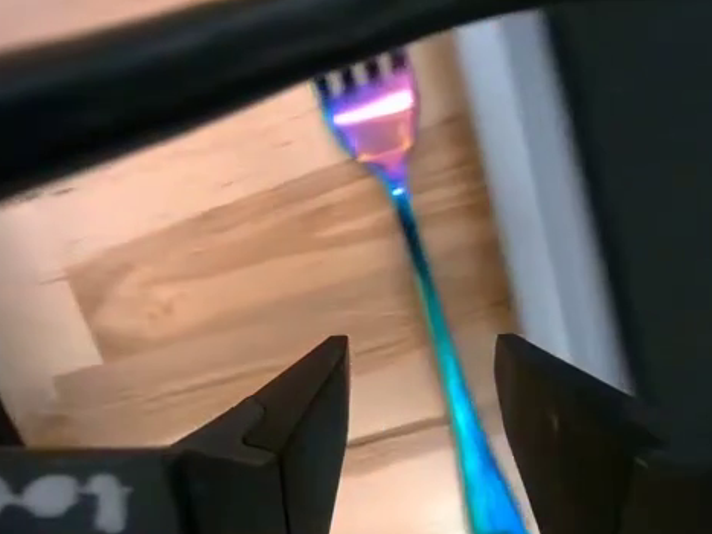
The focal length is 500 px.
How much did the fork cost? I can't tell the fork's price from a photo.
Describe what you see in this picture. A shiny, iridescent fork with a purple-pink head and a teal-blue handle lies on a light wooden surface, with black gripper jaws in the foreground, a blurry black bar across the top and a dark object with a pale grey edge on the right.
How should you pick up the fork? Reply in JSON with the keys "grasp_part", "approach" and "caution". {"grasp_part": "handle", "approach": "close the jaws across the narrow handle from either side", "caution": "keep clear of the tines and grip firmly, as the smooth metal may slip"}
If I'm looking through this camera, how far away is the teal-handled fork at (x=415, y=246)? 13.5 centimetres
